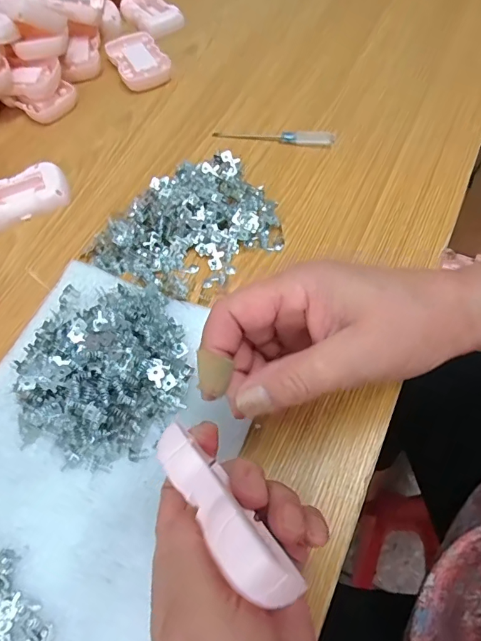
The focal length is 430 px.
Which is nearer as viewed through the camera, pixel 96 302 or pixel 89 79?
pixel 96 302

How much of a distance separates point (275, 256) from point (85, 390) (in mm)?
179

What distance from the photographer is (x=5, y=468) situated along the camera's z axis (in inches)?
11.07

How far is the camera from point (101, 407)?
0.275 metres

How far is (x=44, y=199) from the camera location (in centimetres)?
39.1

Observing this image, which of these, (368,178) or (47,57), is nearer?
(368,178)

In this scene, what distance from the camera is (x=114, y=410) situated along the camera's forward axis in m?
0.277

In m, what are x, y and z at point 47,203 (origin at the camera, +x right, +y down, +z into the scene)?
(-0.174, -0.105, 0.393)

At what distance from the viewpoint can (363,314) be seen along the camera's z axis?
0.202 m

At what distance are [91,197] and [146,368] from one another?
0.675 ft

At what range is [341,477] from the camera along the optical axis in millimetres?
273

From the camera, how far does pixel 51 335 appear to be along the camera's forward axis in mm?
312

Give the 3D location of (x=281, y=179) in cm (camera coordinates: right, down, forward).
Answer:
(3.9, -13.3, 40.9)

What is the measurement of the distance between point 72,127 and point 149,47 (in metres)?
0.137

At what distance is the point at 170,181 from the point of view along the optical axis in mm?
396

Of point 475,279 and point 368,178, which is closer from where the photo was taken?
point 475,279

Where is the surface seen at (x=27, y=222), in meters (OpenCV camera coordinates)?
(-0.193, -0.089, 0.395)

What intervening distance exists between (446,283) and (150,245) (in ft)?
0.767

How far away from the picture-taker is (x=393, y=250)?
356mm

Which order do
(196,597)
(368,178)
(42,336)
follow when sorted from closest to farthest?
1. (196,597)
2. (42,336)
3. (368,178)

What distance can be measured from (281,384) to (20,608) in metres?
0.196

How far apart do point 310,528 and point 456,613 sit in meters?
0.164

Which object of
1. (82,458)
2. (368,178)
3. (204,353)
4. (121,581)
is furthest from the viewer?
(368,178)
